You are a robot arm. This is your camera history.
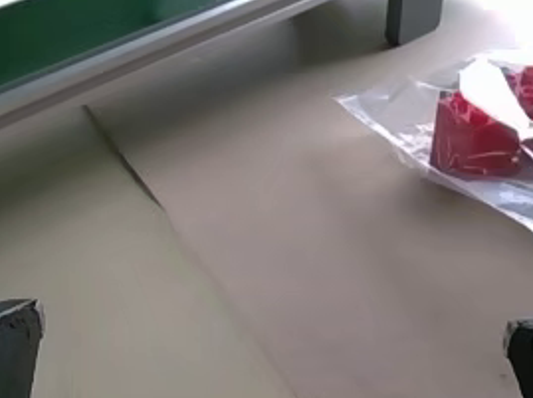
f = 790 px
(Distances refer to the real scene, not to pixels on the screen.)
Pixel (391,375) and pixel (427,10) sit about 11 inches from each other.
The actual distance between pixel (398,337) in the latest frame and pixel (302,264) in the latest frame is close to 2 inches.
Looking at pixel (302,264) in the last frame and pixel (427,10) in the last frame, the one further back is pixel (427,10) in the last frame.
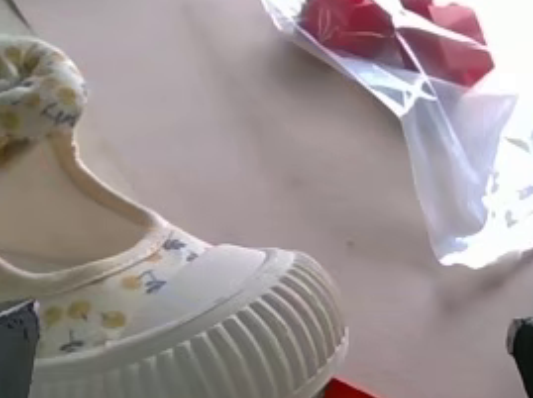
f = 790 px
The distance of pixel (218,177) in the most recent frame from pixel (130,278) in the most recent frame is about 7 inches.
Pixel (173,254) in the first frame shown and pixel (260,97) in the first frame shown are 6 inches apart.
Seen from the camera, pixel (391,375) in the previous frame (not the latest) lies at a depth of 12 inches.
